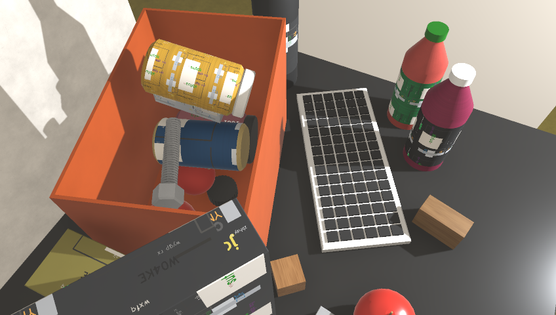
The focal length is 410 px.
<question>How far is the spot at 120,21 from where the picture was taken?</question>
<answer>around 98.2 cm</answer>
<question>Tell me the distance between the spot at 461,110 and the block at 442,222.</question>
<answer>around 15.6 cm</answer>
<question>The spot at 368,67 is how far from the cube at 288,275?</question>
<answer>around 70.0 cm</answer>
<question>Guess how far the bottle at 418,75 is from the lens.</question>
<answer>around 61.4 cm</answer>
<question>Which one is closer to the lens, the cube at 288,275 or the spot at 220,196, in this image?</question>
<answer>the cube at 288,275</answer>
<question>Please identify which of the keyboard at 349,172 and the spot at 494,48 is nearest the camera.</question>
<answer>the keyboard at 349,172</answer>
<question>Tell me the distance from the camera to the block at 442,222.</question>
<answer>around 57.4 cm</answer>
